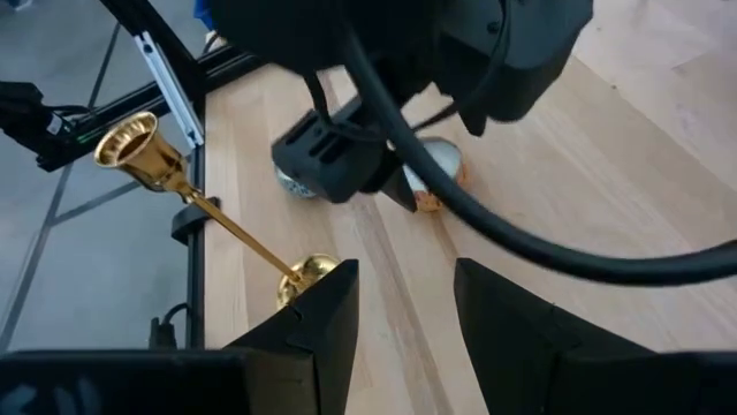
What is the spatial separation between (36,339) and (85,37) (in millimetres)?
3082

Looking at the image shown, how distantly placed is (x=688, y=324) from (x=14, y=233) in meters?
2.853

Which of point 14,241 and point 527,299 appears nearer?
point 527,299

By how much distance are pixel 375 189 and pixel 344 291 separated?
0.109 metres

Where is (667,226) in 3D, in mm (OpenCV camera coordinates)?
(205, 12, 255)

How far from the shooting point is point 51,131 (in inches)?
21.38

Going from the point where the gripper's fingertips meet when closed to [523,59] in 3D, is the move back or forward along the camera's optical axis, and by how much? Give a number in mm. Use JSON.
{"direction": "forward", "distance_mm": 33}

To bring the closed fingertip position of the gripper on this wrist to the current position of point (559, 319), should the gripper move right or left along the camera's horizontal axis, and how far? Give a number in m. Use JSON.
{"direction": "right", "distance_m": 0.024}

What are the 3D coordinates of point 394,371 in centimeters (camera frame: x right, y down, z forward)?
(1.7, 11.4, 26.2)

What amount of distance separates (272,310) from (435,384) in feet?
0.490

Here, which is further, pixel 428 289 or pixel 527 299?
pixel 428 289

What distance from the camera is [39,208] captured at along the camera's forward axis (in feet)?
6.978

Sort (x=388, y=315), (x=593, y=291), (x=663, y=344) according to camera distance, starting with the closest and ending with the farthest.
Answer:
1. (x=663, y=344)
2. (x=593, y=291)
3. (x=388, y=315)

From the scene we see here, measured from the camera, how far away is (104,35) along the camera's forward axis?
129.50 inches

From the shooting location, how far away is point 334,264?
0.318m

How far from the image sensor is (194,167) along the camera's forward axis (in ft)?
1.526

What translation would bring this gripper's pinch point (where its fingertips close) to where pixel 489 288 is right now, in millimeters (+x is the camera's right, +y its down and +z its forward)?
(16, -1, -27)

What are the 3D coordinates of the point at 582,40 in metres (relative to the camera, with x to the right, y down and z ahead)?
(0.212, -0.169, 0.370)

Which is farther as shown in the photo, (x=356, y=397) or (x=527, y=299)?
(x=356, y=397)

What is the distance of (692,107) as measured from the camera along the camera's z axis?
29.4cm

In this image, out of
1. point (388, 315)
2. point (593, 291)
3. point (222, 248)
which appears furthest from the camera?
point (222, 248)

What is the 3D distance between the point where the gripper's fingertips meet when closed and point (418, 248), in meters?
0.200

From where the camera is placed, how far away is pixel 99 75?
2.856 meters

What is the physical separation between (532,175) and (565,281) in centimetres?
9.3

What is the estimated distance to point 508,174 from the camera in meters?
0.316

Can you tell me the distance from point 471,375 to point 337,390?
0.199m

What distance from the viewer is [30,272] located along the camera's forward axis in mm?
1832
